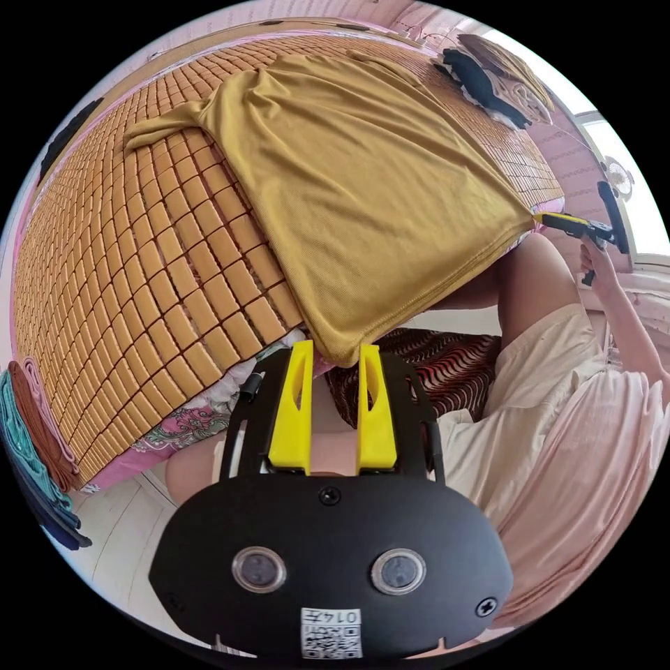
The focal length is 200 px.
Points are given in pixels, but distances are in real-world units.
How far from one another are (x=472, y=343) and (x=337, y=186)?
0.362 m

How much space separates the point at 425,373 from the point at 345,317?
8.36 inches

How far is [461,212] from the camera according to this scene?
0.637 ft

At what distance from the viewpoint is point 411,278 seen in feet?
0.620

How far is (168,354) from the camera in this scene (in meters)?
0.140

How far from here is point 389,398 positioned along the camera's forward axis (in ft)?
0.272

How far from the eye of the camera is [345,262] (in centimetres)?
16.9

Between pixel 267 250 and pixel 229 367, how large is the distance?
0.107 metres

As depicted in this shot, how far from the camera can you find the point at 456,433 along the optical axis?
182mm

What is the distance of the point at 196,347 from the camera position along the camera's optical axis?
0.146 metres

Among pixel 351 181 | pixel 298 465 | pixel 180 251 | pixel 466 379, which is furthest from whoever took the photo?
pixel 466 379

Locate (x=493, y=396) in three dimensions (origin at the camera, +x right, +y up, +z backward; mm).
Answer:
(227, -78, -227)

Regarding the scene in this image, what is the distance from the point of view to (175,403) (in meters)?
0.145

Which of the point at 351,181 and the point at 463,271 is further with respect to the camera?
the point at 463,271

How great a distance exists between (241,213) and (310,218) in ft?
0.212

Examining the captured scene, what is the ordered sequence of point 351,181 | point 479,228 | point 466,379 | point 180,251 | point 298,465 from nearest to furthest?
point 298,465 < point 180,251 < point 351,181 < point 479,228 < point 466,379

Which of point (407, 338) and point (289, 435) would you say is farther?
point (407, 338)

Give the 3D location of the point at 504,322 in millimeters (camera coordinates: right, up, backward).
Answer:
(309, 36, -283)

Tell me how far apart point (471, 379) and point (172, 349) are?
0.380 metres

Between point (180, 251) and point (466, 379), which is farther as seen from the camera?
point (466, 379)

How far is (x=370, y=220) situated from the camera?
17.0 centimetres

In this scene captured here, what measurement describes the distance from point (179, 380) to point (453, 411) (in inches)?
12.35

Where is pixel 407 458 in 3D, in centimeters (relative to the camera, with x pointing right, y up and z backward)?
(2.5, -4.1, -6.0)
